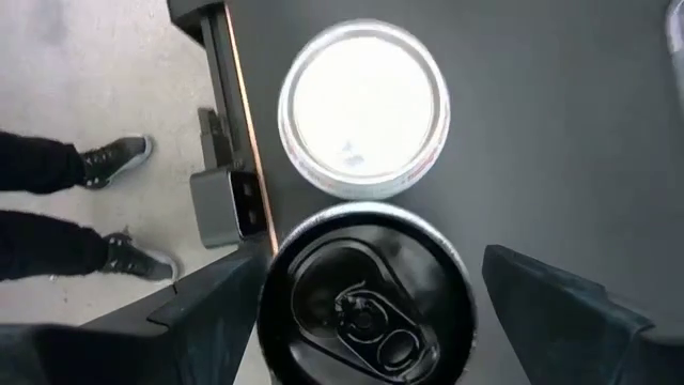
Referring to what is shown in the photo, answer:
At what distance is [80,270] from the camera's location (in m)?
0.96

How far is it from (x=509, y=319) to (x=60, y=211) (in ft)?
4.88

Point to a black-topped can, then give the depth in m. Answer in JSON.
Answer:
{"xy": [363, 305], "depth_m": 0.083}

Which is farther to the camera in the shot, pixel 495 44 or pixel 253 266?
pixel 495 44

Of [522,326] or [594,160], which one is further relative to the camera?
[594,160]

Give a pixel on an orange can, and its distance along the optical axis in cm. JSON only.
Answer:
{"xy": [363, 112], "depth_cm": 12.6}

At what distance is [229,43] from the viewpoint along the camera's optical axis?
0.826 ft

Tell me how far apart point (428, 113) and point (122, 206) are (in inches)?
50.70

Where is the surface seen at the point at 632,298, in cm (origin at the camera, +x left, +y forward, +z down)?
(-19.5, 23.1, 7.1)

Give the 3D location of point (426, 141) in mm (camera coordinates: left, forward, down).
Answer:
(-31, 127, -19)

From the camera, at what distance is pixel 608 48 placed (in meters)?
0.23

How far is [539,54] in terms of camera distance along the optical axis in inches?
9.25

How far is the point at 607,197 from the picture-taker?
23.2 cm

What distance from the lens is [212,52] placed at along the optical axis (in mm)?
256

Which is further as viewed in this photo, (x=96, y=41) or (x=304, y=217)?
(x=96, y=41)

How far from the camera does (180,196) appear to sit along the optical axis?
1.14 meters

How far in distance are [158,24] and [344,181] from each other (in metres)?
1.32

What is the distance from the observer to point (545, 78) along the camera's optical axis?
235 millimetres

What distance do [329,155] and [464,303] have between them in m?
0.07
